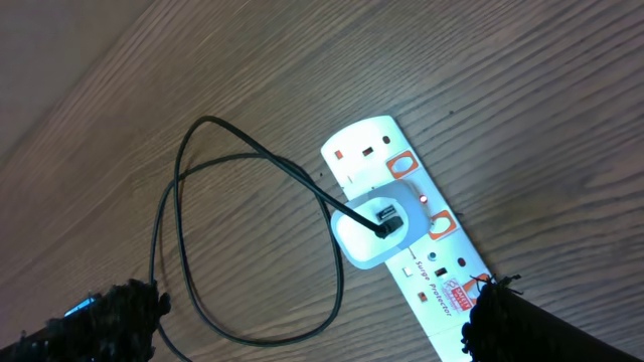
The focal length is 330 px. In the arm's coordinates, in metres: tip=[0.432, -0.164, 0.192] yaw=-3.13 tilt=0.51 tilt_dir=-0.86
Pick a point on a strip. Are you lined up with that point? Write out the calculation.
Strip: at (421, 179)
Going straight down, the gripper lands at: (382, 228)
Error right in the picture ~ 0.019 m
Error up in the picture ~ 0.029 m
Picture right, in the arm's axes = (cos(yaw), sin(yaw)) = (cos(-3.13), sin(-3.13)) = (-1.000, -0.012)
Picture up, in the arm's axes = (-sin(yaw), cos(yaw)) = (0.012, -1.000)
Move = error right * picture right + error up * picture up = 0.019 * (-1.000, -0.012) + 0.029 * (0.012, -1.000) = (-0.019, -0.029) m
Goal = tip + move = (0.432, -0.164) + (-0.019, -0.029) = (0.413, -0.193) m
Length of the move = sqrt((-0.019)**2 + (-0.029)**2) = 0.035 m
Lined up (within 0.02 m)? 0.035 >= 0.02, so no
